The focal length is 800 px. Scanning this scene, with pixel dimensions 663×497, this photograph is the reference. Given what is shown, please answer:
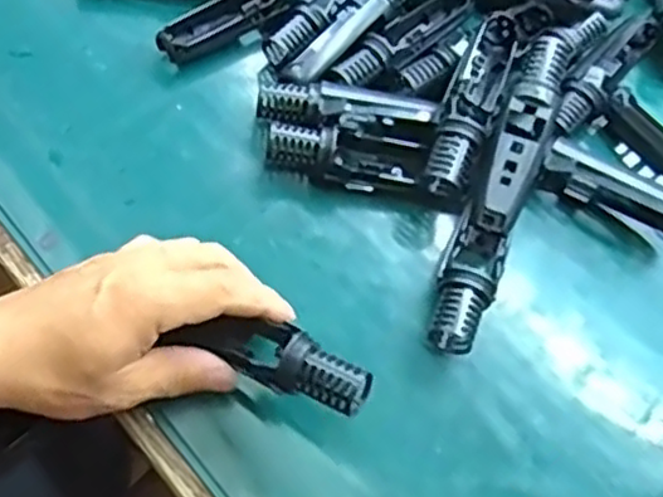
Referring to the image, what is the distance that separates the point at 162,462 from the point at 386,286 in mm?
157

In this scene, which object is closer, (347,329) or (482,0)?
(347,329)

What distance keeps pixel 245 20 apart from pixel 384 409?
0.256m

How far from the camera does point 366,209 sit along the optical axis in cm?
48.7

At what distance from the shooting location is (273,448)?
0.419 m

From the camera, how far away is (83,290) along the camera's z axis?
358 millimetres

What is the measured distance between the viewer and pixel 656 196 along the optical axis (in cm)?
46.9

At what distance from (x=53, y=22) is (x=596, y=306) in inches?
14.89

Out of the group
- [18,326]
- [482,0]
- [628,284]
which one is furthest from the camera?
[482,0]

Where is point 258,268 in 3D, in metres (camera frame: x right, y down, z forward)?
(-0.042, 0.011, 0.453)

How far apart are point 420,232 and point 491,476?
0.166m

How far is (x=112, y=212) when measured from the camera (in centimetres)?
44.9

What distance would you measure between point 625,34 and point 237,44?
25.1 cm

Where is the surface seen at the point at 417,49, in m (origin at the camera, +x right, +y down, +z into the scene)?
(0.053, -0.126, 0.508)

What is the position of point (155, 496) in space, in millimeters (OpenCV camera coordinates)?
(-239, 334, 1075)

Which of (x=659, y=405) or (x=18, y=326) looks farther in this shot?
(x=659, y=405)

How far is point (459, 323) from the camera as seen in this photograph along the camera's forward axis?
42.3 cm

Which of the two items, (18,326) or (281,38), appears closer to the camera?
(18,326)

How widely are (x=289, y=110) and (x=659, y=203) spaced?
0.702ft

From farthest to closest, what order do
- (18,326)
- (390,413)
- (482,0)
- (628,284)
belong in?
1. (482,0)
2. (628,284)
3. (390,413)
4. (18,326)

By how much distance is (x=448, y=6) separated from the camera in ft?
1.768

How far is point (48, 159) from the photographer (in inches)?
17.95

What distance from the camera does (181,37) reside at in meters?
0.503
